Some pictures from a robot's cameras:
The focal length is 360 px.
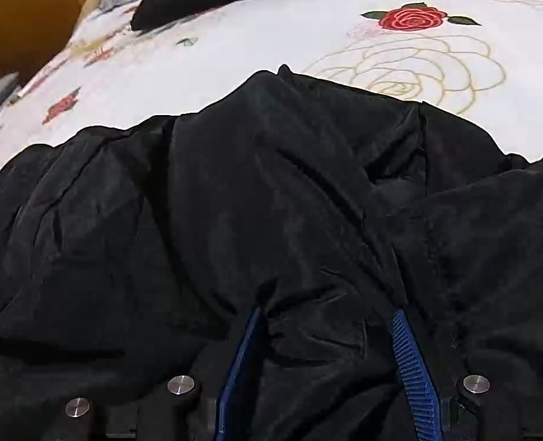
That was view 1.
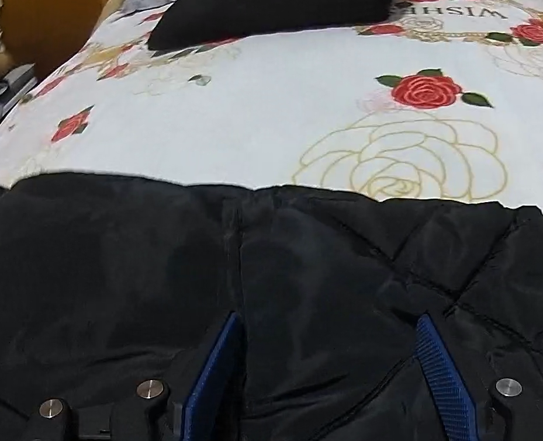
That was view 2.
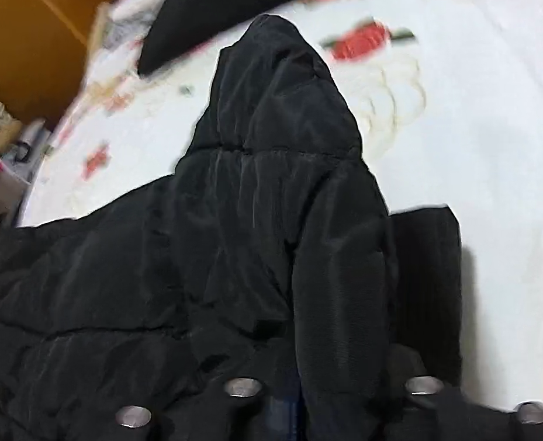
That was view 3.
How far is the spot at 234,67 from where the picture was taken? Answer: It's about 144 millimetres away.
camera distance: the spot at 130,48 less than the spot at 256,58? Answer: no
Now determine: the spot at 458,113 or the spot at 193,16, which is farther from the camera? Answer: The spot at 193,16, by depth.
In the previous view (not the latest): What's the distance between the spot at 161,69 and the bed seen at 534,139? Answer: 614 millimetres
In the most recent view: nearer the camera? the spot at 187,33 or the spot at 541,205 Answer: That's the spot at 541,205.
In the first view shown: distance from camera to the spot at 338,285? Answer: Looks like 122 millimetres.
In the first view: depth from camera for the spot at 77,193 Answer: I'd estimate 160 millimetres.
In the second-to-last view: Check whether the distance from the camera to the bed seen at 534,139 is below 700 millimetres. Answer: yes
